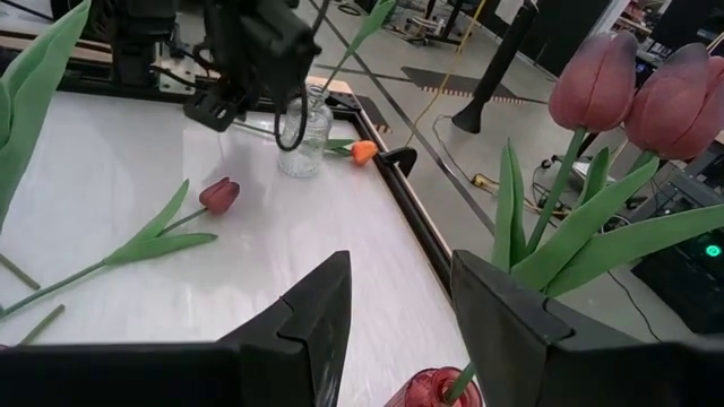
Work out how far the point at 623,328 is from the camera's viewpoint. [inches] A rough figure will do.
About 72 inches.

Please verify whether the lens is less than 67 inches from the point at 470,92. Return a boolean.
False

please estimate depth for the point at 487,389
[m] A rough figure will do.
About 0.08 metres.

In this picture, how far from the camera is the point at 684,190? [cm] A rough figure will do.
About 224 centimetres.

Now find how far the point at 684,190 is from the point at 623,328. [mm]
About 1073 millimetres.

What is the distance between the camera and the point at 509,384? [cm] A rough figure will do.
About 7 centimetres.

